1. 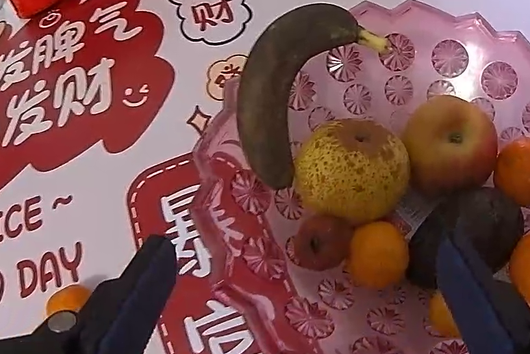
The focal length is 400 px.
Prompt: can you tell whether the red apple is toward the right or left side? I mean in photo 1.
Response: right

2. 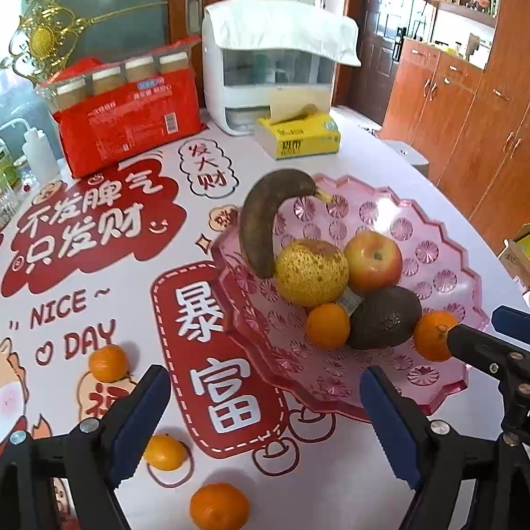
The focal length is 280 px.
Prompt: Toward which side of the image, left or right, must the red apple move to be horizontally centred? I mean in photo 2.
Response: left

